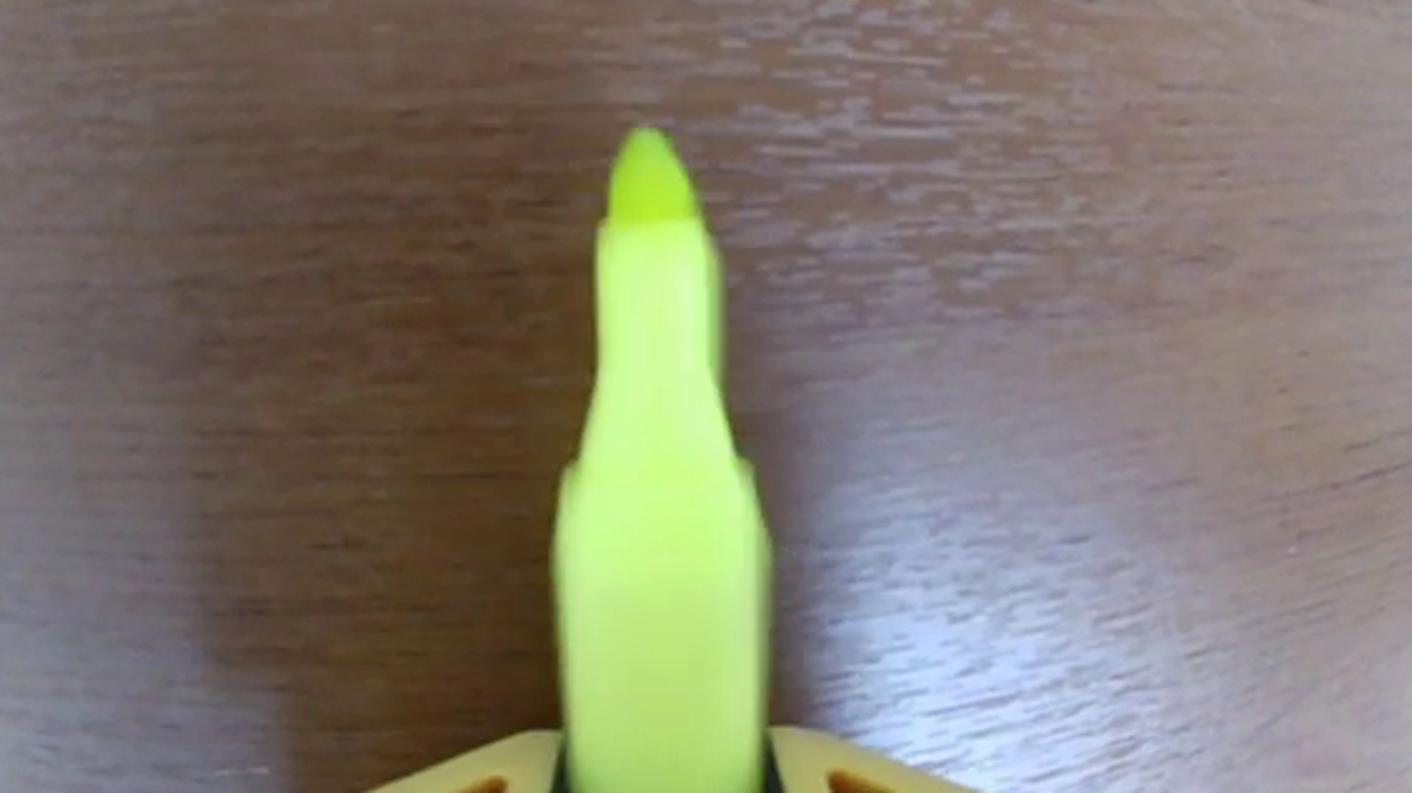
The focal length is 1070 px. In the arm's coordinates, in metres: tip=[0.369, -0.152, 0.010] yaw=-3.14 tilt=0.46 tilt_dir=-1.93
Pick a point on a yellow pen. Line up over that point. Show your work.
Yellow pen: pixel (659, 574)
Where the gripper would land: (704, 758)
Offset right in the image ≈ -0.007 m
Offset up in the image ≈ 0.026 m
Image right, in the arm's axes = (cos(yaw), sin(yaw)) = (cos(-3.14), sin(-3.14)) = (-1.000, -0.002)
Image up, in the arm's axes = (-sin(yaw), cos(yaw)) = (0.002, -1.000)
Move = offset right * image right + offset up * image up = -0.007 * (-1.000, -0.002) + 0.026 * (0.002, -1.000) = (0.007, -0.026) m
Goal = tip + move = (0.369, -0.152) + (0.007, -0.026) = (0.376, -0.178) m
Length of the move = sqrt(0.007^2 + (-0.026)^2) = 0.027 m
Already lined up (within 0.02 m)? 0.027 >= 0.02, so no
